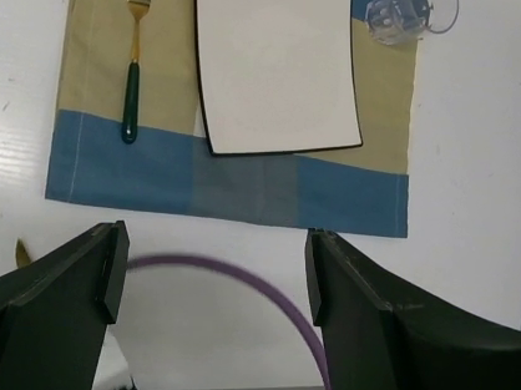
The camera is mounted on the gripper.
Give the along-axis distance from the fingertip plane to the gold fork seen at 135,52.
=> Something like 13.6 in.
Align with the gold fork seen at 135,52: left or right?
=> Going by the photo, left.
